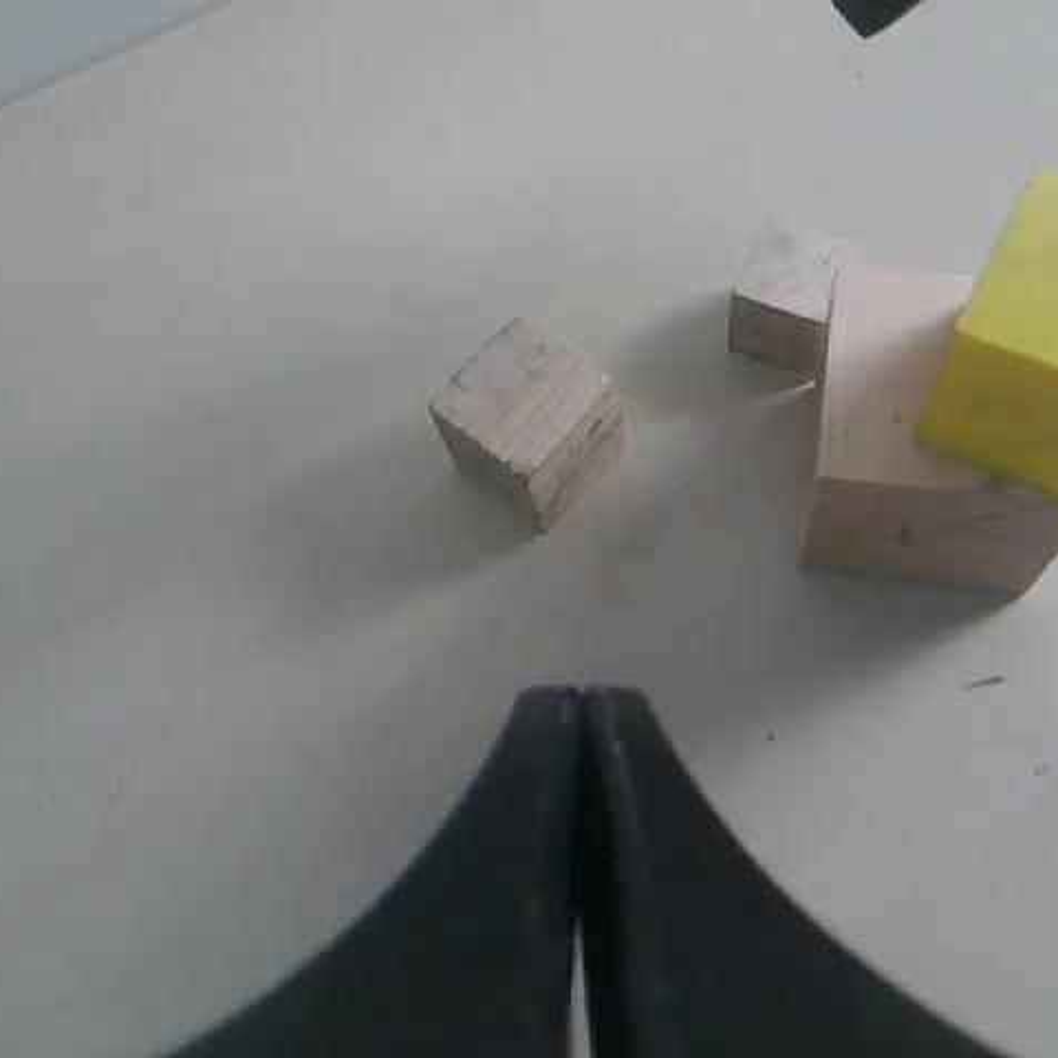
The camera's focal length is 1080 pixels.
If a text caption were centered exactly between the large pale wood cube at (909, 512) and the layered plywood cube at (527, 417), on which side of the caption would the layered plywood cube at (527, 417) be: left or right?
A) left
B) right
A
Sliding the large pale wood cube at (909, 512) toward the layered plywood cube at (527, 417)? Push it left or right, as the camera sees it?
A) right
B) left
B
